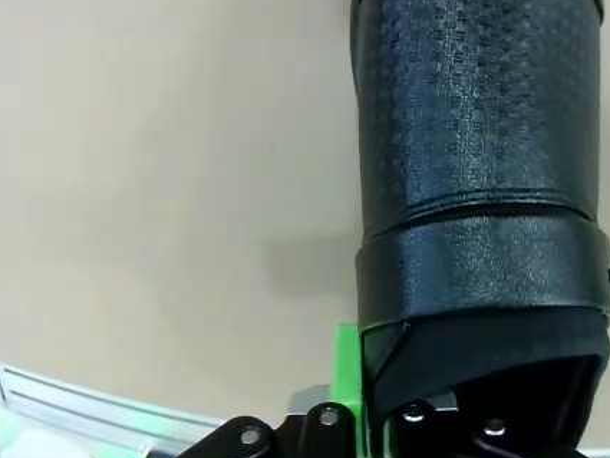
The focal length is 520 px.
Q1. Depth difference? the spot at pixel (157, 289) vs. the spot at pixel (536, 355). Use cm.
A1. 15.3

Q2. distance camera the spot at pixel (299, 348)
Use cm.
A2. 24.4

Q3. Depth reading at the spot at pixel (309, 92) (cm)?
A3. 20.0

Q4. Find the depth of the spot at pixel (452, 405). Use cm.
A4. 10.3

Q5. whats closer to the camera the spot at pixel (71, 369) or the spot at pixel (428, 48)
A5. spot at pixel (428, 48)

